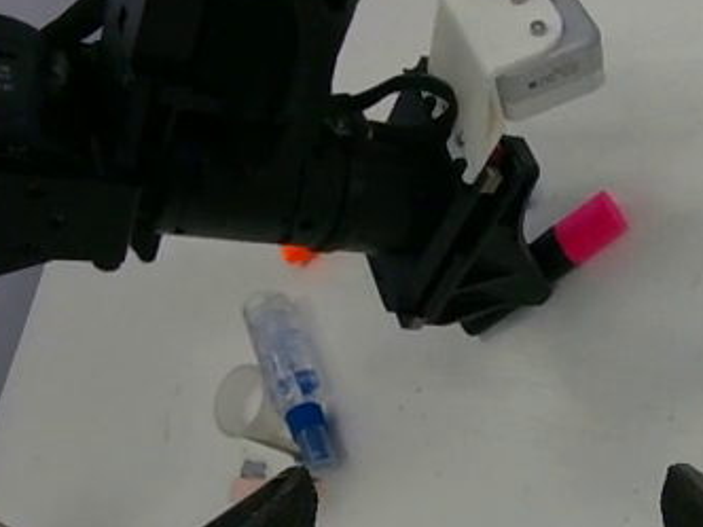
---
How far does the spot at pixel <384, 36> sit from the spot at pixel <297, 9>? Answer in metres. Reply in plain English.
The direct distance between the spot at pixel <297, 9> and the spot at pixel <384, 36> works out to 0.344 meters.
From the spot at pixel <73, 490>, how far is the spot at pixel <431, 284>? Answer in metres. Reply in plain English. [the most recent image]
A straight line from the spot at pixel <73, 490> to the spot at pixel <431, 284> would be 0.438 meters long.
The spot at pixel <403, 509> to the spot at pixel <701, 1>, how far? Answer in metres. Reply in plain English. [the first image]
The Euclidean distance from the spot at pixel <403, 509> to the spot at pixel <701, 1> measures 0.318 meters.
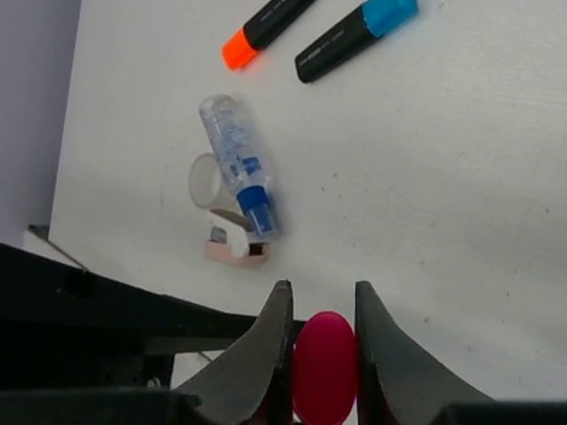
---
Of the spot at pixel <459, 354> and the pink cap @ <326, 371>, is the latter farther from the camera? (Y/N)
N
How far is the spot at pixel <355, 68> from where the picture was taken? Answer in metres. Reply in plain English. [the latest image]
From the lens, the spot at pixel <355, 68> is about 0.390 meters away.
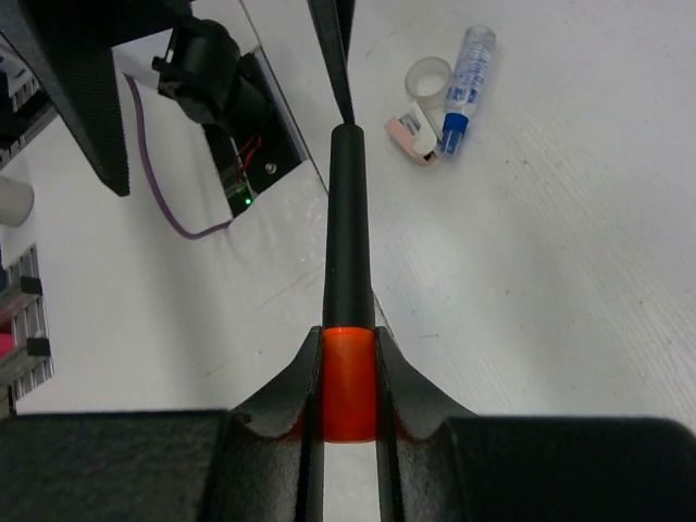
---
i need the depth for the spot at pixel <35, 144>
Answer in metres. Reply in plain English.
The picture puts the spot at pixel <35, 144> at a depth of 0.774 meters.
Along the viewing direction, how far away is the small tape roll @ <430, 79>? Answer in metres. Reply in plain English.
The small tape roll @ <430, 79> is at a depth of 0.454 meters.
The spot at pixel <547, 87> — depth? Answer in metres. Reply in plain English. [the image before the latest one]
From where the picture was taken, the spot at pixel <547, 87> is about 0.290 meters away.
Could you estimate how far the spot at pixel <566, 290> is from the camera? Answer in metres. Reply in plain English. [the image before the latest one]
The distance from the camera to the spot at pixel <566, 290> is 0.280 meters.
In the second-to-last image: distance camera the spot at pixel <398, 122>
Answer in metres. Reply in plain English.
The depth of the spot at pixel <398, 122> is 0.362 meters.
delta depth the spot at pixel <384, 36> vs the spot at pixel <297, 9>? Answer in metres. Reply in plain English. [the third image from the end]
The front-to-back separation from the spot at pixel <297, 9> back to the spot at pixel <384, 36> is 0.333 meters.
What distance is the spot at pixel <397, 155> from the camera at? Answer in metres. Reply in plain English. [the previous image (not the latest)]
From the lens, the spot at pixel <397, 155> is about 0.362 meters away.
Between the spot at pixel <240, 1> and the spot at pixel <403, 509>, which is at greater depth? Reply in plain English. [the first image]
Seen from the camera, of the spot at pixel <240, 1> and the spot at pixel <403, 509> the further one is the spot at pixel <403, 509>.
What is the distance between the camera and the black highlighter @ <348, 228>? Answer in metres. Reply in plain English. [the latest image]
The z-distance from the camera to the black highlighter @ <348, 228> is 0.143 meters.
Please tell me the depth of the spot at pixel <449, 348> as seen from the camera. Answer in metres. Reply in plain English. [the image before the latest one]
The spot at pixel <449, 348> appears at a camera distance of 0.329 meters.
